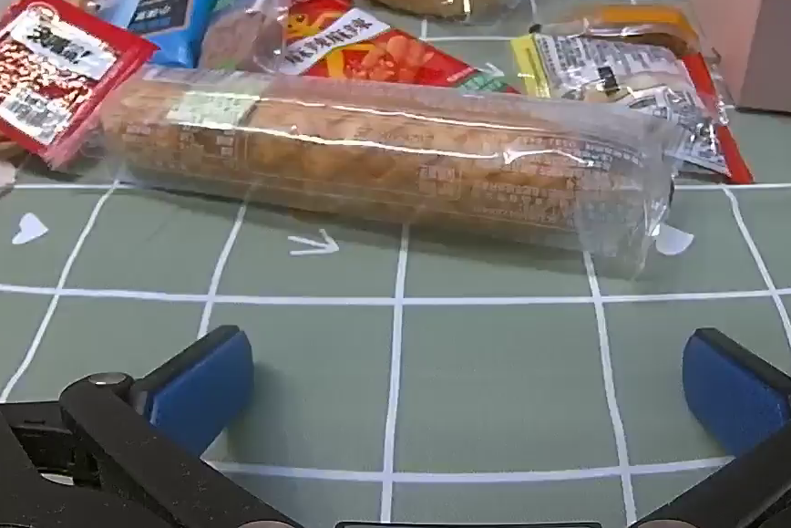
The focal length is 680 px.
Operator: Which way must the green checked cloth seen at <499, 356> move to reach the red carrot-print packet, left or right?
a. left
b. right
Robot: a
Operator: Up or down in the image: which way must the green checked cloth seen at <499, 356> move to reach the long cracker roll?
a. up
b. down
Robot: a
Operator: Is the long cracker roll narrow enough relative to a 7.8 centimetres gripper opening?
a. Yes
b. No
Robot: a
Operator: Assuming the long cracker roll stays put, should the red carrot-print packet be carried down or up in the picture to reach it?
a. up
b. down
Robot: b
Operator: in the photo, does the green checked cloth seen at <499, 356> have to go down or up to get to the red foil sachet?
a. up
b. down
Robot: a
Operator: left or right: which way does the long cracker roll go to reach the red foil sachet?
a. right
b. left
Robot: b
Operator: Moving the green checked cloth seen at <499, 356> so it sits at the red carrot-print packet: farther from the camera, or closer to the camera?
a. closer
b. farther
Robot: b
